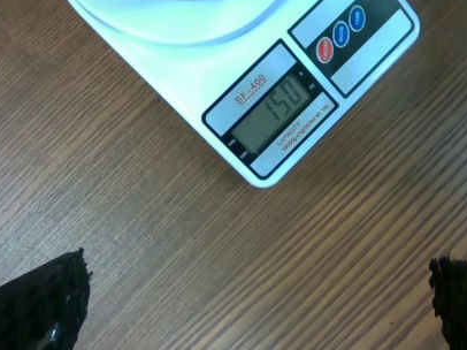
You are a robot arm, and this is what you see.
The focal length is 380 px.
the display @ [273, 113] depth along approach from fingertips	0.141 meters
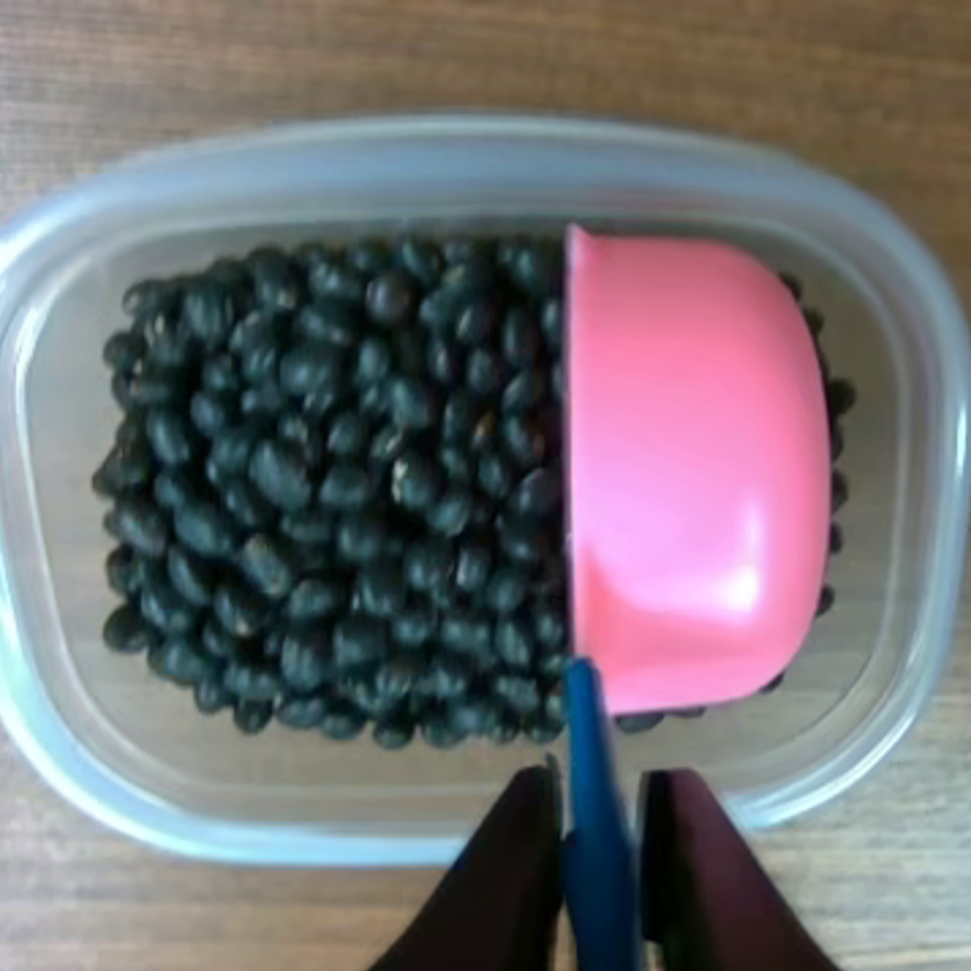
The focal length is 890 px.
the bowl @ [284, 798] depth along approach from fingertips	0.048 meters
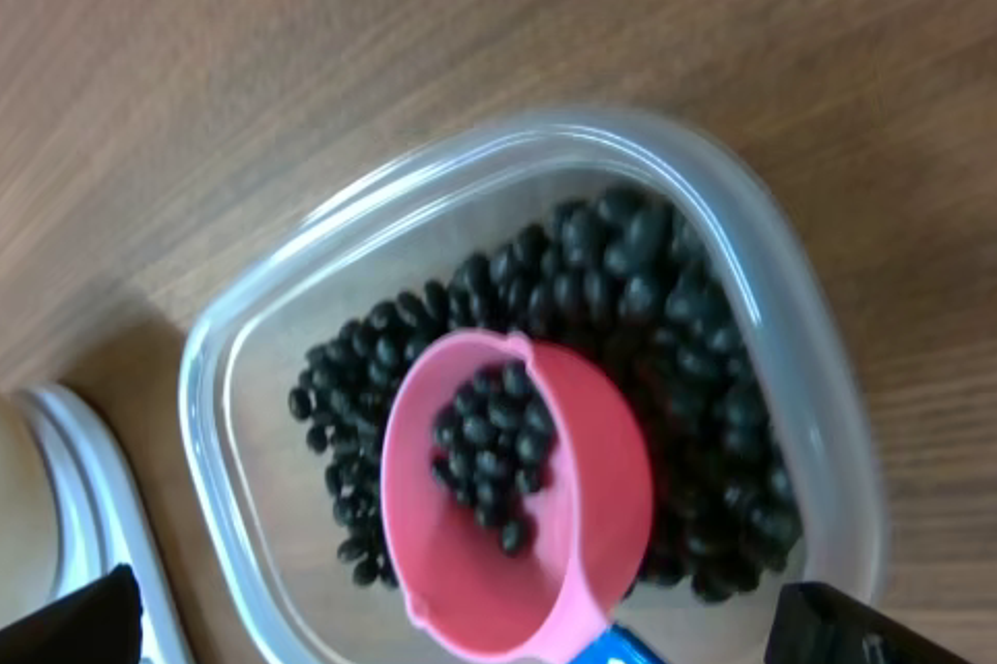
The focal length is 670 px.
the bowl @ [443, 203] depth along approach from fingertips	0.063 meters
